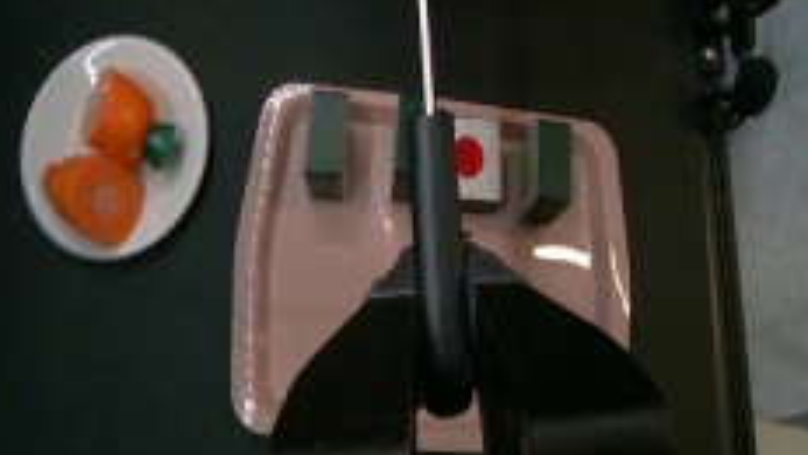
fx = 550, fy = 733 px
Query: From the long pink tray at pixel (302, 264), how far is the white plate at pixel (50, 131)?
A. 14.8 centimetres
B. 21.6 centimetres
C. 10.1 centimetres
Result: A
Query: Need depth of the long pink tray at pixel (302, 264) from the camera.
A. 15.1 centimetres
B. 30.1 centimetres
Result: B
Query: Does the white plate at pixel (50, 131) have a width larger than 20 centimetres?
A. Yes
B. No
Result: B
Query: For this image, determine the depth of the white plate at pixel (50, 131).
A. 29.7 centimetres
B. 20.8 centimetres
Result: A
